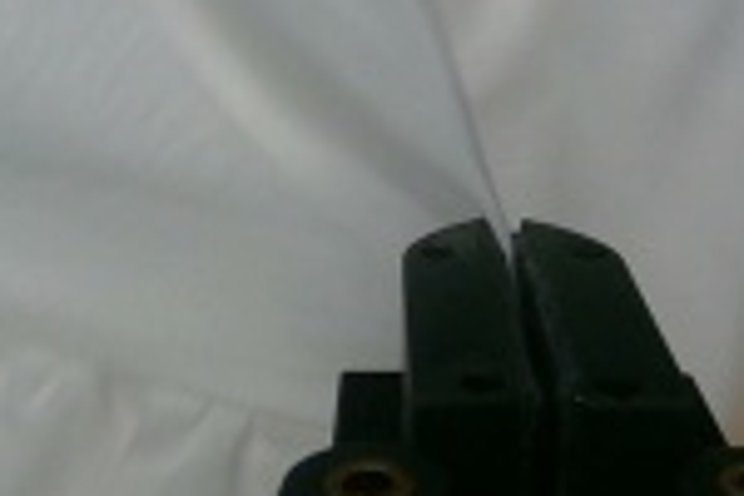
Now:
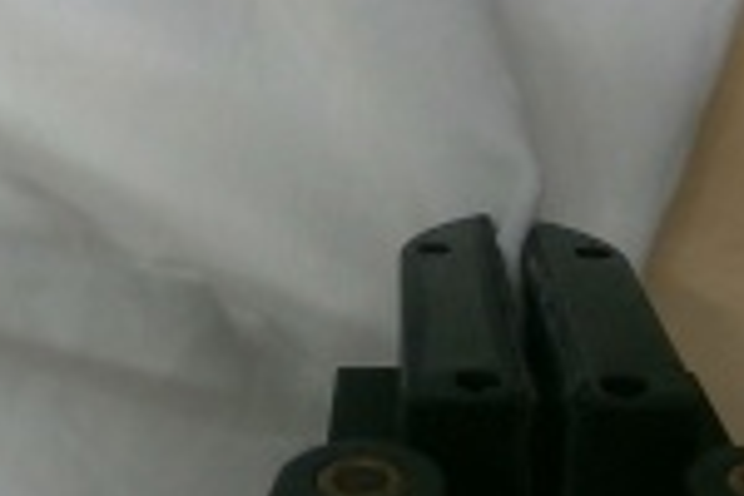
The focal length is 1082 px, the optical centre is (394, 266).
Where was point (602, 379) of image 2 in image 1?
on the gripper
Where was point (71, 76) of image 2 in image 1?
out of view
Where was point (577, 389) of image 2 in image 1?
on the gripper
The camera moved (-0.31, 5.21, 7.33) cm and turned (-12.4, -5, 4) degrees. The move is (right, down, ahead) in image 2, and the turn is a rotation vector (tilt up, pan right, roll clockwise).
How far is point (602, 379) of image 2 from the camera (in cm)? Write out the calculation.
Same point in image 1: it moves with the camera, so can't triangulate
Depth ~ 7.8 cm
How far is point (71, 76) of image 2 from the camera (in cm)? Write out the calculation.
Same point in image 1: out of view, so can't triangulate
Depth ~ 12.7 cm
